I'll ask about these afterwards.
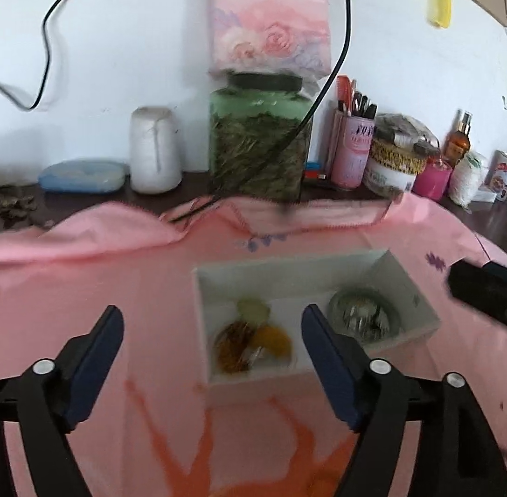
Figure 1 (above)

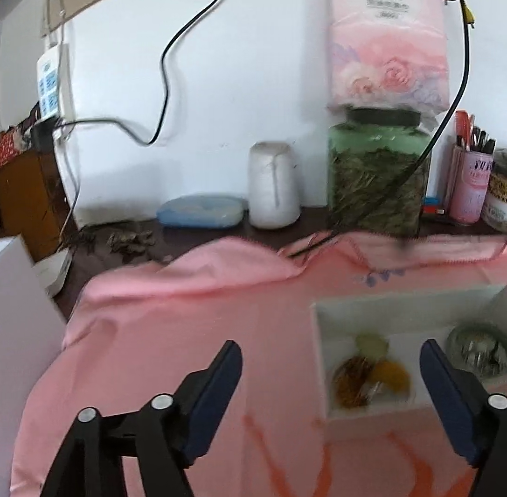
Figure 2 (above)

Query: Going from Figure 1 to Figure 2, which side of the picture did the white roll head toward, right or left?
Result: Right.
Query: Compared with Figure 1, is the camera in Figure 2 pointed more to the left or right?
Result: Left.
